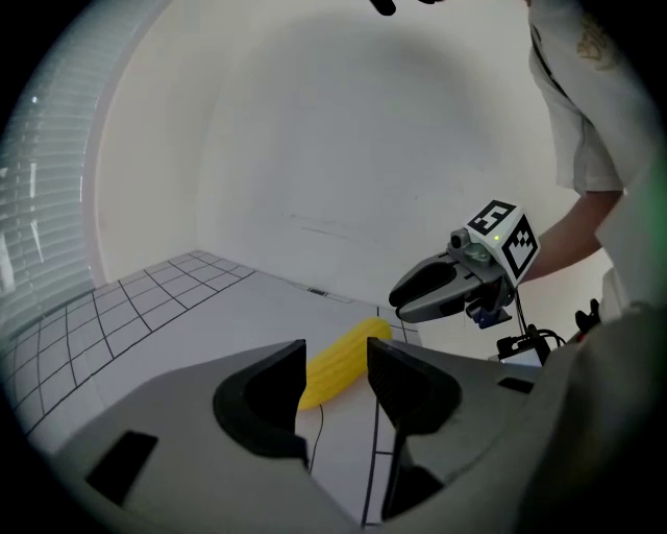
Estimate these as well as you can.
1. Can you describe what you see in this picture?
A yellow corn cob lies on a white surface in front of your gripper's black jaws, while a person in white on the right has another gripper with black and white markers, near a white wall and window blinds.
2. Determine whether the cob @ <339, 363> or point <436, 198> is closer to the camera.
The cob @ <339, 363>, by the look of it.
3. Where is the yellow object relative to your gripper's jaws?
Between the two black jaw tips
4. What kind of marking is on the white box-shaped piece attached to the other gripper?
It has black and white square marker patterns on its faces.
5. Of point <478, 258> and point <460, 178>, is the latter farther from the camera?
Yep.
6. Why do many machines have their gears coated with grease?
Grease reduces friction and wear between the gear teeth.
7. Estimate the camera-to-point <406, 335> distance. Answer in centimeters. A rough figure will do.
Roughly 26 cm.
